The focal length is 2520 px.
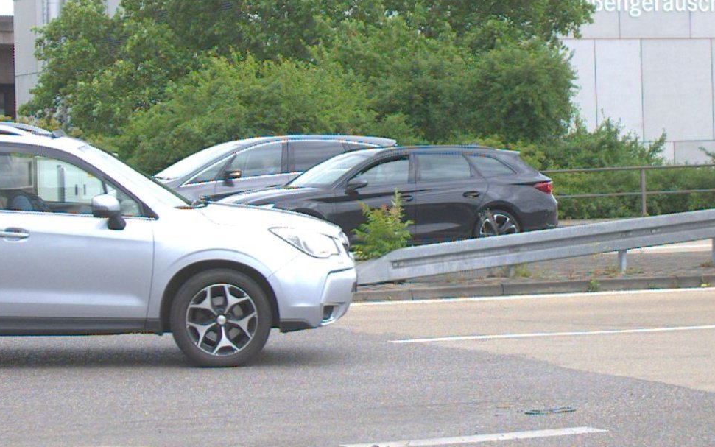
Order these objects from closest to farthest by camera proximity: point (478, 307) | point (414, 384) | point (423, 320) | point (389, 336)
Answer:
point (414, 384)
point (389, 336)
point (423, 320)
point (478, 307)

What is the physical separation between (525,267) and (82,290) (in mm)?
9312

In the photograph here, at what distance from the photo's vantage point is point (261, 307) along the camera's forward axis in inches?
684

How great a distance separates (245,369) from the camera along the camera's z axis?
57.6 feet

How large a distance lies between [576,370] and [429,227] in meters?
8.14

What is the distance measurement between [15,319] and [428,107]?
121 ft

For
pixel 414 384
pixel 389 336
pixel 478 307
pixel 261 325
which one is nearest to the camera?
pixel 414 384

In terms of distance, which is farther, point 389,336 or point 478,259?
point 478,259

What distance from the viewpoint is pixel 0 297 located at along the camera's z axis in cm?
1735

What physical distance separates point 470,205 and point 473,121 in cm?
2239

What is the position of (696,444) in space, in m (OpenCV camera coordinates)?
(1.75, 1.13, 13.17)

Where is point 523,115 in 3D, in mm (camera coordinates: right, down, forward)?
(3479, -2261, 53375)

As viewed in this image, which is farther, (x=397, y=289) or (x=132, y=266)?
(x=397, y=289)

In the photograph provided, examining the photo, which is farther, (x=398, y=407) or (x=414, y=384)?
(x=414, y=384)

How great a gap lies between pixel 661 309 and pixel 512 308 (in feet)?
4.55

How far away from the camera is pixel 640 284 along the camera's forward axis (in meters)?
25.7

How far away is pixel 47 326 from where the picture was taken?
1739 cm

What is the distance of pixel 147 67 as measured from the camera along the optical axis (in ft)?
260

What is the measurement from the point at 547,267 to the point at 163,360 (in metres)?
9.16

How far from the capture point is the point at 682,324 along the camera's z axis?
2139cm

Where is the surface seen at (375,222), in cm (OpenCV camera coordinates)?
(22, -2, 3120)

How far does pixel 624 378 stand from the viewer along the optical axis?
16.7 meters

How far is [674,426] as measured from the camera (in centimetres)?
1396
